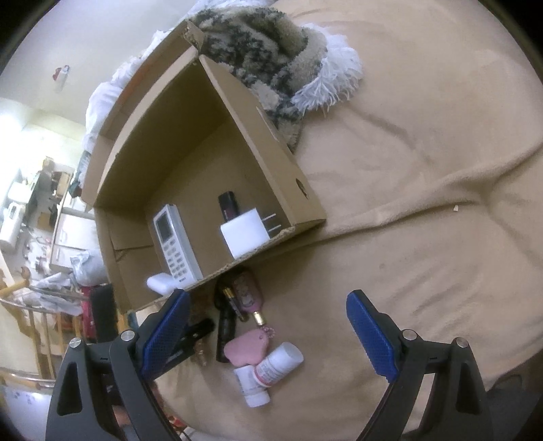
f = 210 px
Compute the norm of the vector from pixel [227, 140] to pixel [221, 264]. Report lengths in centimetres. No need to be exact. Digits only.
16
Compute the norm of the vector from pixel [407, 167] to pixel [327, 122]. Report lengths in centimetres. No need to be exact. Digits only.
10
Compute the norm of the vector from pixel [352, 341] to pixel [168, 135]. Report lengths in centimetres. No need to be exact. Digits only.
29
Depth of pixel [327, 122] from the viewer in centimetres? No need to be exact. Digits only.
21
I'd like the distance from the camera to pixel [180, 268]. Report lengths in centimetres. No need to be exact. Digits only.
27
